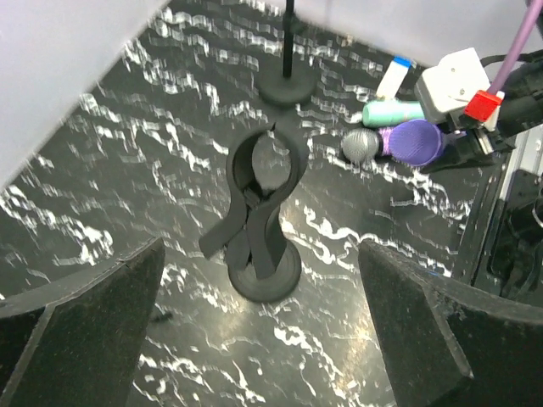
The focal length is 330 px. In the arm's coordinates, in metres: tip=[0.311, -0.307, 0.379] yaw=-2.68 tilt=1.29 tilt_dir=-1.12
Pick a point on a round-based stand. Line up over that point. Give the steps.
Round-based stand: at (272, 288)
Going straight down, the gripper lands at: (260, 276)
Gap right in the picture ≈ 0.017 m
Gap up in the picture ≈ 0.042 m (as if seen from straight overhead; perspective puts the point's pixel below the landing spot)
Picture right, in the arm's axes = (cos(yaw), sin(yaw)) = (cos(-2.68), sin(-2.68)) = (-0.895, -0.445)
Picture up, in the arm's axes = (-sin(yaw), cos(yaw)) = (0.445, -0.895)
Move = gap right · picture right + gap up · picture up = 0.017 · (-0.895, -0.445) + 0.042 · (0.445, -0.895) = (0.003, -0.045) m
Goal = tip + move = (0.311, -0.307) + (0.003, -0.045) = (0.314, -0.352) m
Distance to move = √(0.003² + (-0.045)²) = 0.045 m
Lined up already (within 0.02 m)? 0.045 ≥ 0.02, so no
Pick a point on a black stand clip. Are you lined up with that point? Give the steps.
Black stand clip: at (263, 260)
Going straight down, the gripper lands at: (260, 276)
Gap right in the picture ≈ 0.001 m
Gap up in the picture ≈ 0.008 m
Picture right, in the arm's axes = (cos(yaw), sin(yaw)) = (cos(-2.68), sin(-2.68)) = (-0.895, -0.445)
Picture up, in the arm's axes = (-sin(yaw), cos(yaw)) = (0.445, -0.895)
Move = gap right · picture right + gap up · picture up = 0.001 · (-0.895, -0.445) + 0.008 · (0.445, -0.895) = (0.003, -0.008) m
Goal = tip + move = (0.311, -0.307) + (0.003, -0.008) = (0.314, -0.315) m
Distance to move = √(0.003² + (-0.008)²) = 0.009 m
Lined up (within 0.02 m)? 0.009 < 0.02, so yes
